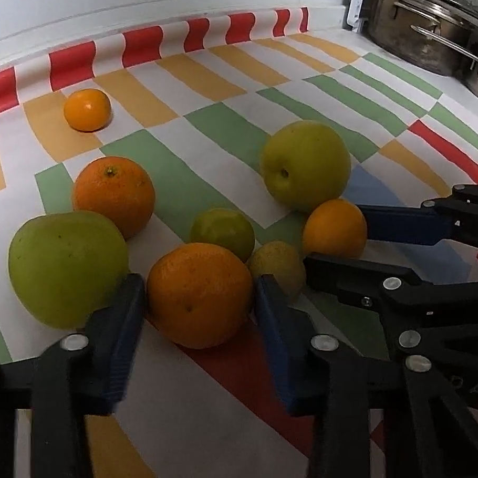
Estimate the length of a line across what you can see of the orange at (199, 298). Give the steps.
Physical size ≈ 3.9 cm
Edge pixels: (199, 242), (199, 348)
Size in the image = 348 - 242 = 106 px
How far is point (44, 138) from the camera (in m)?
0.22
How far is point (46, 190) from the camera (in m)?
0.18
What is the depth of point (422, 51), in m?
0.39
